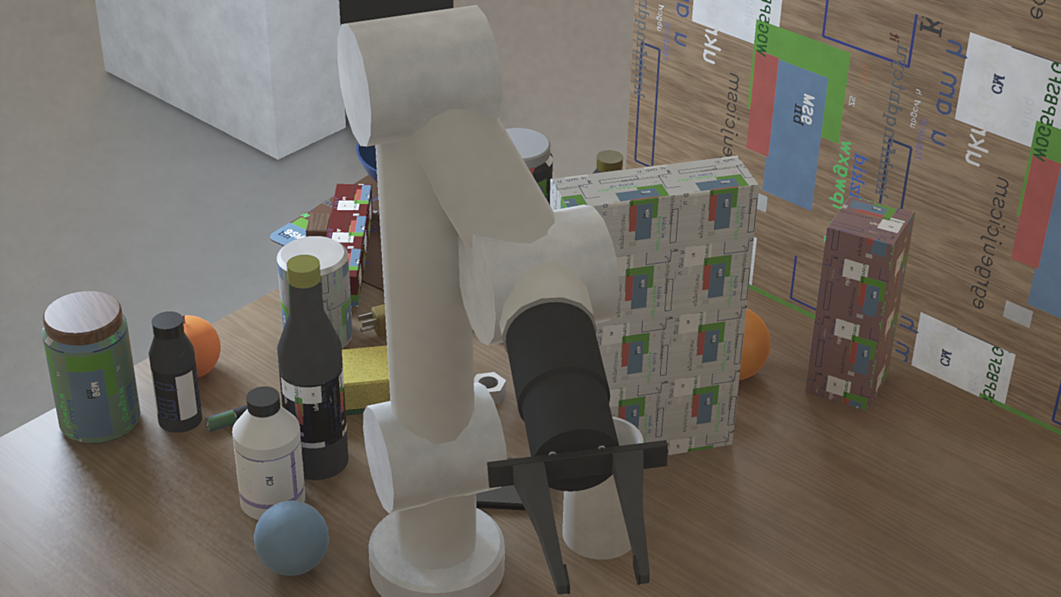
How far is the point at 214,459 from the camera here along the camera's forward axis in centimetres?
165.1

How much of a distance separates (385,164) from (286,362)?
34.3cm

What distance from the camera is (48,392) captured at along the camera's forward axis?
278.6 centimetres

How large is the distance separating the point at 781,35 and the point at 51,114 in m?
1.998

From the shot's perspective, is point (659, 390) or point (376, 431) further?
point (659, 390)

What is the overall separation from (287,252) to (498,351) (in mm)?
247

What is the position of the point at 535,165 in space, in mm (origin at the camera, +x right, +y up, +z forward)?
(6, 153, 1938)

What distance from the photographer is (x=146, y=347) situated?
2893 mm

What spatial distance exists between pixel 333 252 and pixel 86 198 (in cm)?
167.9

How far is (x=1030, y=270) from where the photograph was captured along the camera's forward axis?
1979mm

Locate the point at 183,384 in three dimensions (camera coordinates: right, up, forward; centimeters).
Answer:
(-34.1, -8.5, 165.4)

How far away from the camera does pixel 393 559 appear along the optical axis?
1488 millimetres

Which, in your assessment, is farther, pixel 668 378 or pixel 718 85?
pixel 718 85

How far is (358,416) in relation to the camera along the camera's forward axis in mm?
1710

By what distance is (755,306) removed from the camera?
1.882m

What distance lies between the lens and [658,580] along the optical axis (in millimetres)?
1520

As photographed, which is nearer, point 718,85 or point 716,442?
point 716,442
